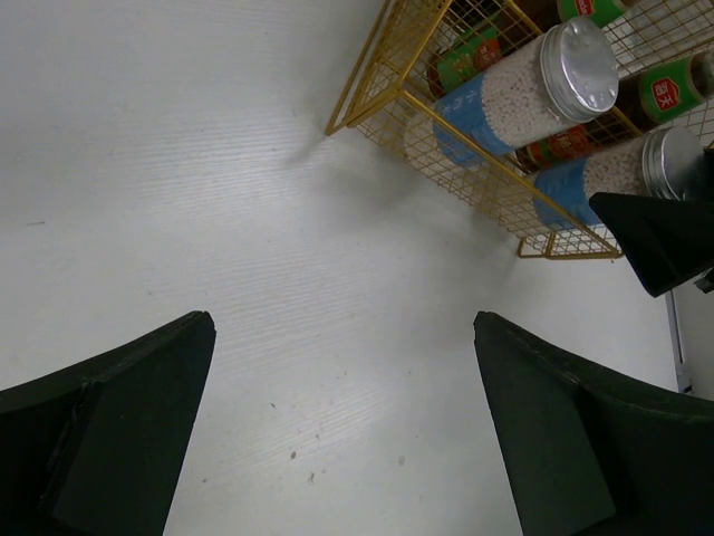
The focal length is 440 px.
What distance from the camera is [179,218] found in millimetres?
320

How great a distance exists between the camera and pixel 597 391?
0.08m

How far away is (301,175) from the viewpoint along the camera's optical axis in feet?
1.20

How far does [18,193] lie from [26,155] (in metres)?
0.03

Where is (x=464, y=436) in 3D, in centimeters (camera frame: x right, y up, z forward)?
(10.6, -16.4, 44.1)

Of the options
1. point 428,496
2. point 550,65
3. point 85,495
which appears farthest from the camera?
point 428,496

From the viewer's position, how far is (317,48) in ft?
1.22

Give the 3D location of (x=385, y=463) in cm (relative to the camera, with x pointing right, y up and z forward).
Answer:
(2.3, -17.4, 39.8)

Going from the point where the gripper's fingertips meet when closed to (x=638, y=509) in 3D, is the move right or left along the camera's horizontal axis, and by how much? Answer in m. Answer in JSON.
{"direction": "right", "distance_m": 0.049}

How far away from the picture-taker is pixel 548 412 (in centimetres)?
9.3

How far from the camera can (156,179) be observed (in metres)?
0.31

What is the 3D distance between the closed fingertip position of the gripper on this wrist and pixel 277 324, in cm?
21.4

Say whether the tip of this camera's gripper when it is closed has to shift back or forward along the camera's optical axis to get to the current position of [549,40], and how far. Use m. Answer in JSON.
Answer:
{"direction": "forward", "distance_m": 0.091}

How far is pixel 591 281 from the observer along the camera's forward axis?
0.54 meters

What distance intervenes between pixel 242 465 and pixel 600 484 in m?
0.32

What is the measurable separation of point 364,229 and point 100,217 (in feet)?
0.67

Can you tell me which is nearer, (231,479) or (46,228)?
(46,228)

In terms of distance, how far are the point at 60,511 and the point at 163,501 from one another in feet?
0.14

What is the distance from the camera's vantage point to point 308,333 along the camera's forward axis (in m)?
0.37

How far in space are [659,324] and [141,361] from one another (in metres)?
0.69

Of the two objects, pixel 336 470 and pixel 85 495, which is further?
pixel 336 470

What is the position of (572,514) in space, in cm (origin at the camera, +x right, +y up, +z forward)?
(4.1, -4.6, 8.3)

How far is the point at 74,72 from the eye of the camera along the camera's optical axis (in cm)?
29.0

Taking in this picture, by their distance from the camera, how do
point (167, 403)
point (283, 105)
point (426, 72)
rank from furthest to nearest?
point (426, 72) > point (283, 105) > point (167, 403)

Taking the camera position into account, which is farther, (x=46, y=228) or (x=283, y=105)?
(x=283, y=105)

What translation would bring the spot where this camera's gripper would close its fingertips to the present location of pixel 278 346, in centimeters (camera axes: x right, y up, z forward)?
(-6.0, -4.2, 20.4)

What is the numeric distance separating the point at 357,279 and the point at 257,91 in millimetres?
176
